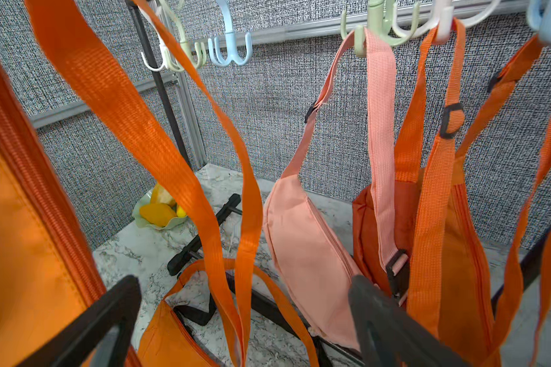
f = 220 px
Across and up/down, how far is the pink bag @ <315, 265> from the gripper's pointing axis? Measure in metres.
0.122 metres to the right, 0.232 metres down
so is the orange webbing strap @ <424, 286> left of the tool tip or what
no
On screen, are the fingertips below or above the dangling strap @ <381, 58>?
below
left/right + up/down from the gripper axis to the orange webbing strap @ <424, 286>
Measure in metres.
0.209 metres to the right, 0.145 metres down
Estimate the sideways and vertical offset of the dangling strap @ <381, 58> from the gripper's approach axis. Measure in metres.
0.130 metres to the right, 0.079 metres up
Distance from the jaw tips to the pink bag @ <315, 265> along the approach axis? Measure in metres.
approx. 0.211 metres
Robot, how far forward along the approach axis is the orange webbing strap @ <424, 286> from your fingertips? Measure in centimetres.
approx. 11.0 centimetres
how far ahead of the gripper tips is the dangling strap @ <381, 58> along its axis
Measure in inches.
approx. 6.8 inches
